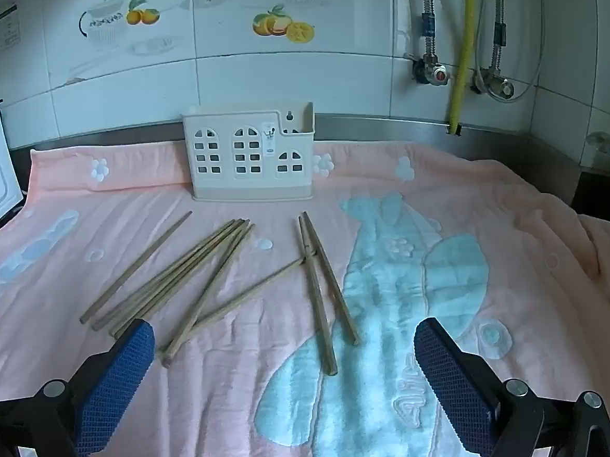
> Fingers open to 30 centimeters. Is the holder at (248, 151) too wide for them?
no
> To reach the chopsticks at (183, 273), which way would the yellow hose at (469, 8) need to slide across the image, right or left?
left
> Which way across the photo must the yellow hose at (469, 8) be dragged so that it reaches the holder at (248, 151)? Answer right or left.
left
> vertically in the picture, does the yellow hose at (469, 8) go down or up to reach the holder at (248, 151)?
down
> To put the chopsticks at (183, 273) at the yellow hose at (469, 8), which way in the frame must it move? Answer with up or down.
up
